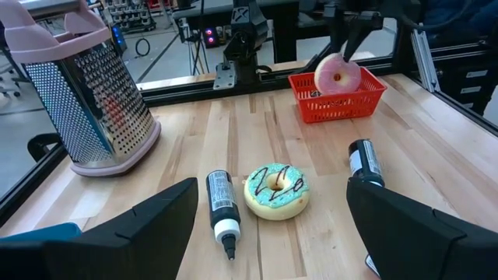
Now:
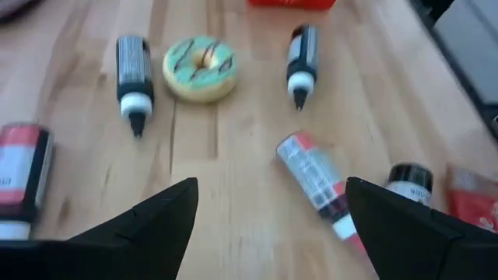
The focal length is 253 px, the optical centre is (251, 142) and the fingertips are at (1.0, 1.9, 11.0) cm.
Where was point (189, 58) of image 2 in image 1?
[265, 183]
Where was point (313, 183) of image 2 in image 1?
out of view
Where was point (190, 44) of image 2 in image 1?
[264, 171]
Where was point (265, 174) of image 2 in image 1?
out of view
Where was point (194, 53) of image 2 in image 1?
[269, 178]
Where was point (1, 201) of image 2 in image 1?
out of view
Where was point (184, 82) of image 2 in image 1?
[265, 204]
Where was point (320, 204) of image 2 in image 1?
out of view
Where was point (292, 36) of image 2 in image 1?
[350, 150]
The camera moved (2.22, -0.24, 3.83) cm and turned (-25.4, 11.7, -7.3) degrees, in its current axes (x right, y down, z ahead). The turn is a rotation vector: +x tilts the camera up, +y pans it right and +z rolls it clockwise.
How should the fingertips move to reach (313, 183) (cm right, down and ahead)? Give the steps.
Match in image 1: out of view, so can't triangulate
Estimated depth ≈ 21.2 cm
Right of the camera = (x - centre x) × depth / focal length = (313 - 251) × 21.2 / 253 = 5.2 cm
Down from the camera = (y - centre y) × depth / focal length = (183 - 142) × 21.2 / 253 = 3.4 cm
Offset = (right, down, depth) - fingertips = (5.2, 3.4, 21.2) - (1.0, 1.9, 11.0) = (4.2, 1.5, 10.2) cm
Would closing now pinch that exact spot? no
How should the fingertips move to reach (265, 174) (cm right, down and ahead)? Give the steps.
Match in image 1: out of view, so can't triangulate
Estimated depth ≈ 24.3 cm
Right of the camera = (x - centre x) × depth / focal length = (265 - 251) × 24.3 / 253 = 1.3 cm
Down from the camera = (y - centre y) × depth / focal length = (174 - 142) × 24.3 / 253 = 3.1 cm
Offset = (right, down, depth) - fingertips = (1.3, 3.1, 24.3) - (1.0, 1.9, 11.0) = (0.3, 1.2, 13.3) cm
Would closing now pinch that exact spot? no
